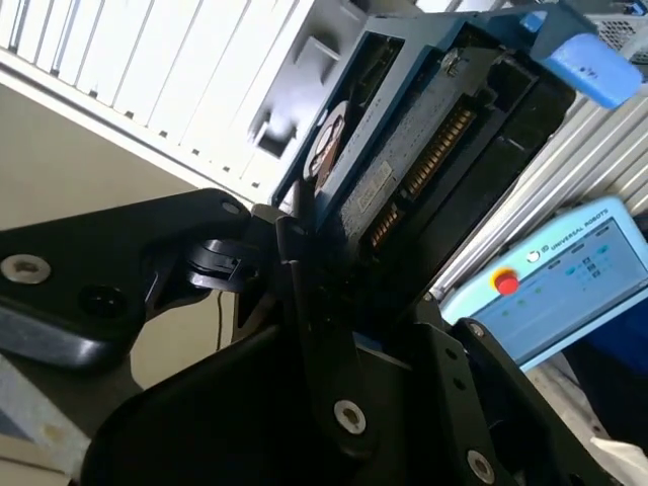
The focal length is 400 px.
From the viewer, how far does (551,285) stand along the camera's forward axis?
0.566 metres

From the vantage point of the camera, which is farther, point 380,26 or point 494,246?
point 494,246

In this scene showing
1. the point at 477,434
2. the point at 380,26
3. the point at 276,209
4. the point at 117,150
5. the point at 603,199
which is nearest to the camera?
the point at 477,434

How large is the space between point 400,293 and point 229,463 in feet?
0.201

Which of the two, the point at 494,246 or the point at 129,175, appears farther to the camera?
the point at 129,175

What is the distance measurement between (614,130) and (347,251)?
1.767ft

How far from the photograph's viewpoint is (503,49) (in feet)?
0.287

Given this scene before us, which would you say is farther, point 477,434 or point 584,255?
point 584,255

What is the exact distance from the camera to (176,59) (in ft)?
1.380

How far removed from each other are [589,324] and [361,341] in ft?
2.138

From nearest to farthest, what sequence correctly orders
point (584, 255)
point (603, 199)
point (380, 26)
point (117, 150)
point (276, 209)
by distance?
1. point (276, 209)
2. point (380, 26)
3. point (603, 199)
4. point (584, 255)
5. point (117, 150)

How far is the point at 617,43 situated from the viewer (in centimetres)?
35.8

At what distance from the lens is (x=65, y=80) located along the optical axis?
0.425 metres

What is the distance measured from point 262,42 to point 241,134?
102 millimetres

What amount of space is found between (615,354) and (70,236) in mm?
1124

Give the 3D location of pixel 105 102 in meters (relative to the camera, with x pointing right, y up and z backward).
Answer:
(-0.243, 0.159, -0.439)

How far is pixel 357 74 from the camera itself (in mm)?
168

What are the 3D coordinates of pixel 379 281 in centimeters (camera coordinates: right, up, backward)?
(1.4, -0.9, -10.4)

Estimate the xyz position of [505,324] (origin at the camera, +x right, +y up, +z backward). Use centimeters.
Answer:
(27.4, -11.8, -60.0)

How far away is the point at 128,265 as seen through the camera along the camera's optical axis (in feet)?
0.238

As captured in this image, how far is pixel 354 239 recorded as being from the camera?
0.357 feet

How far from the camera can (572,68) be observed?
7.8 centimetres

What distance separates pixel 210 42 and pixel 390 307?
0.408m
